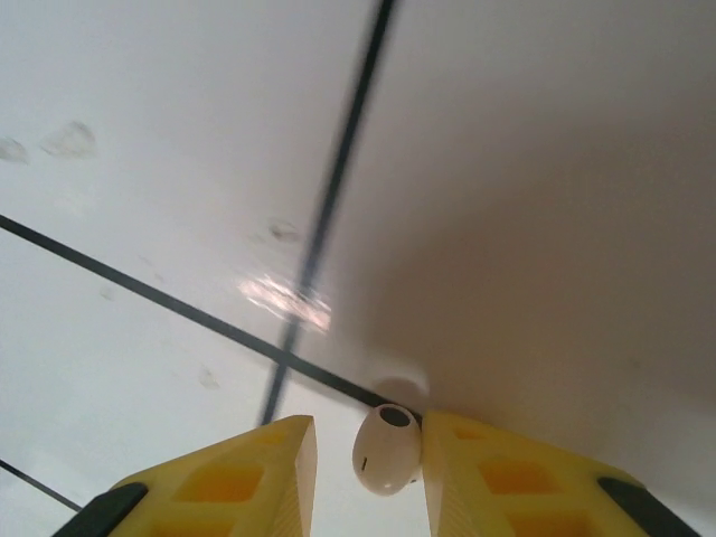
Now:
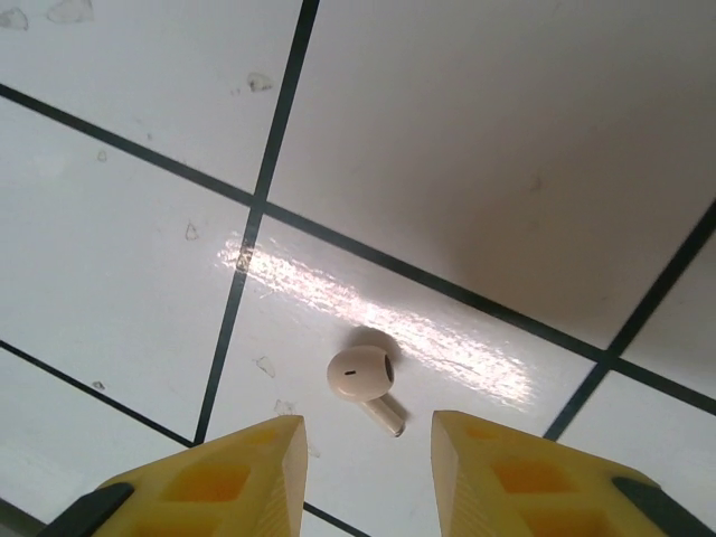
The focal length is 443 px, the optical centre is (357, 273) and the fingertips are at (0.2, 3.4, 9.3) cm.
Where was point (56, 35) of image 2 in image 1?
[56, 169]
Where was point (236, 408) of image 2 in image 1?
out of view
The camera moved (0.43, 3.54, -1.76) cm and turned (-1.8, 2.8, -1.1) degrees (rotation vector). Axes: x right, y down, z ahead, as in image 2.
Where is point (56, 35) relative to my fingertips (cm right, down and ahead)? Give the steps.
In image 1: (56, 169)
Lens distortion: small
Without the rotation = (56, 169) rotated by (1.8, -2.8, 1.1) degrees = (23, 144)
Parallax in y = 144 − 35 = 109 px
Pixels from centre = 144 − 273 = -129 px
Depth = (focal length × move down − pixels from centre × move ahead) ÷ parallax = (443 × 3.54 − (-129) × (-1.76)) ÷ 109 = (1568.22 − 227.04) ÷ 109 = 1341.18 ÷ 109 = 12.3 cm
Right of the camera ≈ -8.5 cm
Down from the camera ≈ -6.7 cm
From the fingertips = (right, down, depth) − fingertips = (-8.5, -6.7, 12.3) − (0.2, 3.4, 9.3) = (-8.7, -10.1, 3.0) cm
If I closed now, would that point be between the fingertips? no
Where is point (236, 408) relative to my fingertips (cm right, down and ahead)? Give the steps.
In image 1: out of view, so can't triangulate
Estimated depth ≈ 15.1 cm
Right of the camera = (x − centre x) × depth ÷ focal length = (236 − 357) × 15.1 ÷ 443 = -4.1 cm
Down from the camera = (y − centre y) × depth ÷ focal length = (408 − 273) × 15.1 ÷ 443 = 4.6 cm
From the fingertips = (right, down, depth) − fingertips = (-4.1, 4.6, 15.1) − (0.2, 3.4, 9.3) = (-4.3, 1.2, 5.8) cm
If I closed now, would that point be between the fingertips? no
